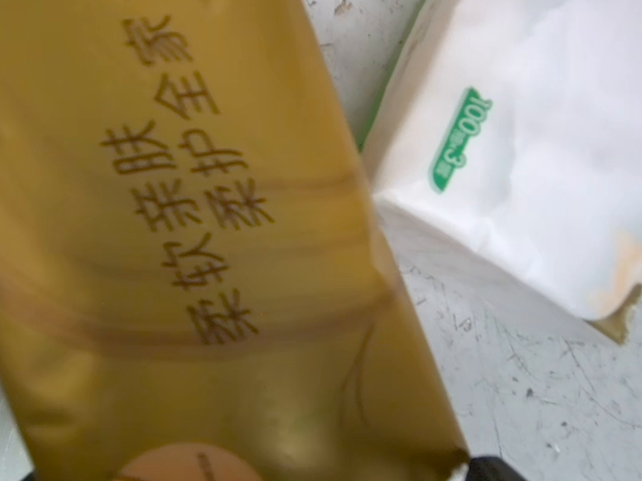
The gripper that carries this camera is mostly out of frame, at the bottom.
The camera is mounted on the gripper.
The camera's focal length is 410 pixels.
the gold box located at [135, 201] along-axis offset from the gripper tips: 0.6 centimeters
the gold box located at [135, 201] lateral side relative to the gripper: Left
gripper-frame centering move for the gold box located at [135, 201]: Left: 2.5 centimeters and up: 6.2 centimeters
